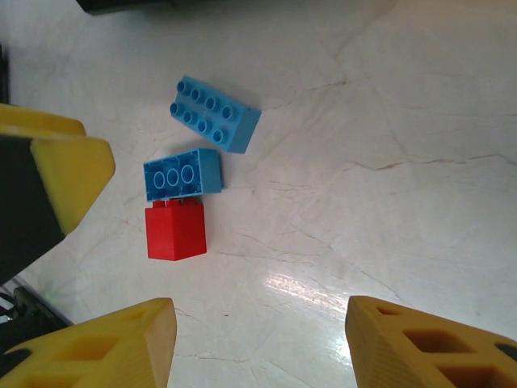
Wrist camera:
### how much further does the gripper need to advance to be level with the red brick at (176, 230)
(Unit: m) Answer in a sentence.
Along the tool axis, the red brick at (176, 230) sits beyond the tool tip by 0.12 m.

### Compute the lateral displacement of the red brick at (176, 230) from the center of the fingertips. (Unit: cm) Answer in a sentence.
The lateral offset of the red brick at (176, 230) from the gripper fingertips is 6 cm to the left.

